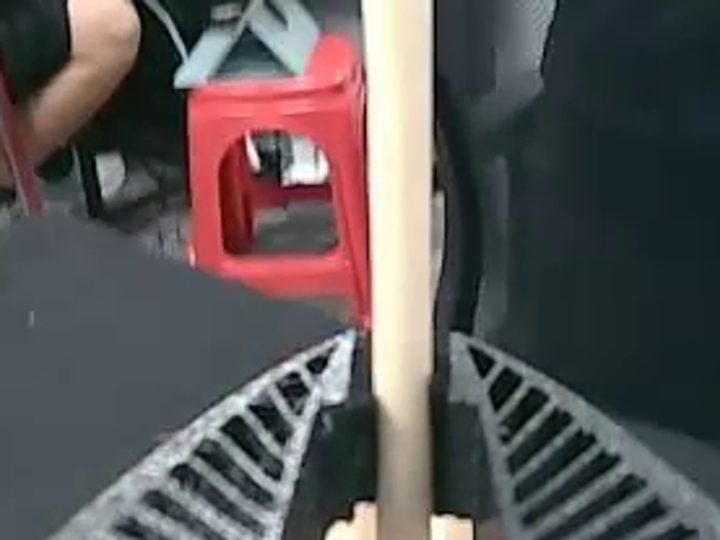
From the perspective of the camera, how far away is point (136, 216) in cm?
183.4

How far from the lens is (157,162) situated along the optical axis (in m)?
1.860

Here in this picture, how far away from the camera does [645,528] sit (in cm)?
9.8

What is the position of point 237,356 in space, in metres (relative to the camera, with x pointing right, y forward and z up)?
(-0.051, 0.515, -0.037)

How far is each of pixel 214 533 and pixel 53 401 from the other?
425 millimetres

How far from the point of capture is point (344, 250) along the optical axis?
4.972 ft

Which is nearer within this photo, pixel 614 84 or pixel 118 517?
pixel 118 517

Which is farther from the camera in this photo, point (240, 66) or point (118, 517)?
point (240, 66)

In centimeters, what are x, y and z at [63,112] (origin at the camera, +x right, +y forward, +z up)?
(-39.0, 159.8, 21.0)

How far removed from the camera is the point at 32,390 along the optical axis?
1.688 ft

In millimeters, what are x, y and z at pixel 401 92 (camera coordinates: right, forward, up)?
(4, 121, 18)

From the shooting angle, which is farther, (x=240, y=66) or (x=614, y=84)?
(x=240, y=66)

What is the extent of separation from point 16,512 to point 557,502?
38.3 centimetres

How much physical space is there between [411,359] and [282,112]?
4.437ft

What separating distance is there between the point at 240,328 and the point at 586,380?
0.932ft

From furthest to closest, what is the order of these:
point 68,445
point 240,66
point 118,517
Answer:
1. point 240,66
2. point 68,445
3. point 118,517

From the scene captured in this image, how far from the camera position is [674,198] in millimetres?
623

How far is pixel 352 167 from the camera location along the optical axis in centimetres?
147.6

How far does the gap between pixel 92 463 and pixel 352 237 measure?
103.9 cm

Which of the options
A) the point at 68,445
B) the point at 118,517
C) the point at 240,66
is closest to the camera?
the point at 118,517

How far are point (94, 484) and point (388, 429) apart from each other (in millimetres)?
350

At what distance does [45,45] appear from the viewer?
5.089ft

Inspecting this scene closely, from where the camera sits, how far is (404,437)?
130 millimetres
